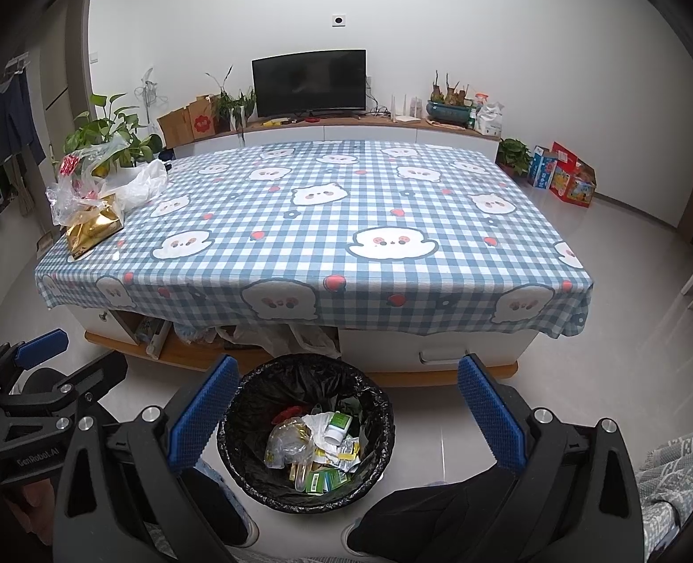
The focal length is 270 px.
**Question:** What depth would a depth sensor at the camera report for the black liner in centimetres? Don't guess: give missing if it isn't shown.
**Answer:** Along the camera's viewing axis, the black liner is 50.3 cm out.

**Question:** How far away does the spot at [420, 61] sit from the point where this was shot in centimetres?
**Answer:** Along the camera's viewing axis, the spot at [420, 61] is 128.9 cm out.

